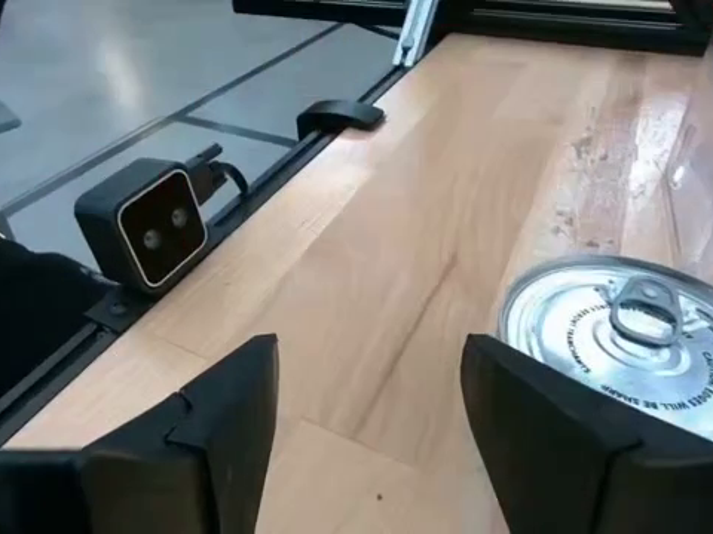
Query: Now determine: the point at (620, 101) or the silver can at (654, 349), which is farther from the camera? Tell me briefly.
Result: The point at (620, 101) sits farther back.
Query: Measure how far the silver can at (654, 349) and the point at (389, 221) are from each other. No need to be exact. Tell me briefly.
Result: Just about 0.14m.
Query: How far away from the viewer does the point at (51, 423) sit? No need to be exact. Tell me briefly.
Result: The depth is 0.17m.
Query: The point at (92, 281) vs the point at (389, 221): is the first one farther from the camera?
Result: yes
